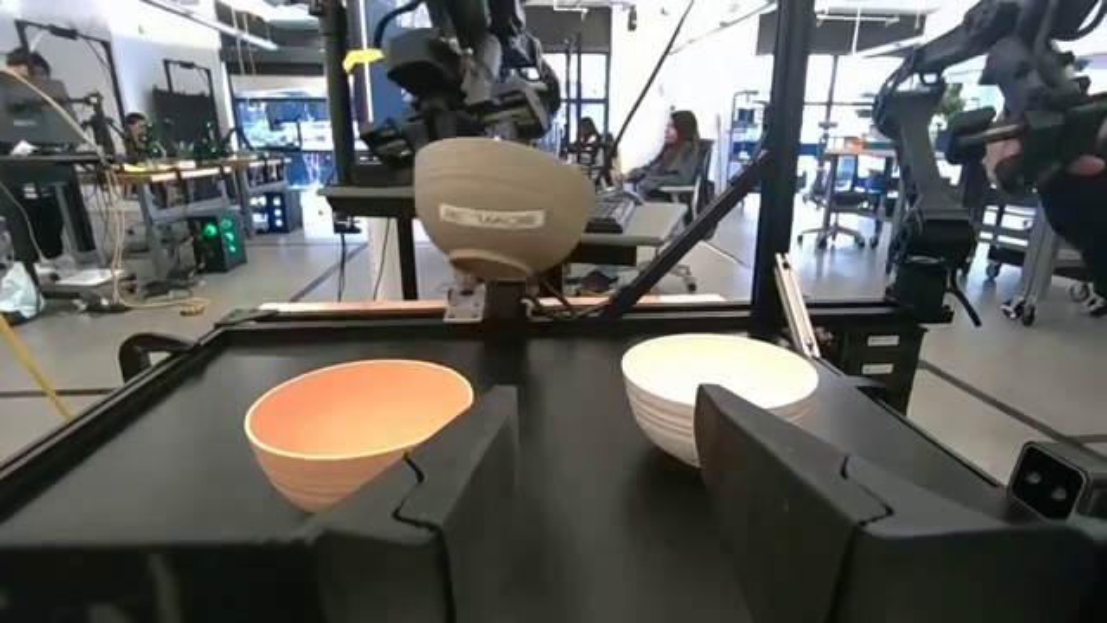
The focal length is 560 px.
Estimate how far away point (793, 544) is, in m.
0.07
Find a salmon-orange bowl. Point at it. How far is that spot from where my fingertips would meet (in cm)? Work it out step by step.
Where the fingertips would meet: at (609, 414), depth ~ 11.0 cm
Salmon-orange bowl: at (336, 423), depth ~ 43.9 cm
Ahead = object depth - fingertip depth = 43.9 - 11.0 = 32.9 cm
Right of the fingertips ~ -18.4 cm
Down from the fingertips ~ 6.4 cm
Straight-line distance = sqrt(ahead**2 + right**2 + down**2) = sqrt(32.9**2 + (-18.4)**2 + 6.4**2) = 38.2 cm
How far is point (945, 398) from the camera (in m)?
2.55
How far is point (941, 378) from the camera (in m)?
2.77
